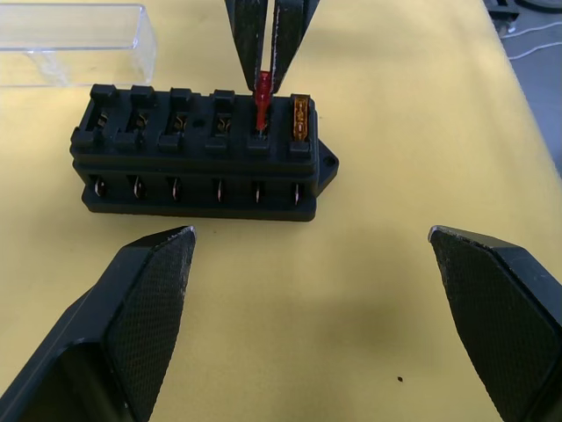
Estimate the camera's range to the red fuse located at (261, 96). 12.0cm
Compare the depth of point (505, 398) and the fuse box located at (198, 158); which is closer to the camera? point (505, 398)
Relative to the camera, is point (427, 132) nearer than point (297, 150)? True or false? false
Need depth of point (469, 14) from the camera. 22.9cm
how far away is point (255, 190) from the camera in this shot 13.2cm
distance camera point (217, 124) 13.2cm
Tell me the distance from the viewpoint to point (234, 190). 13.3cm
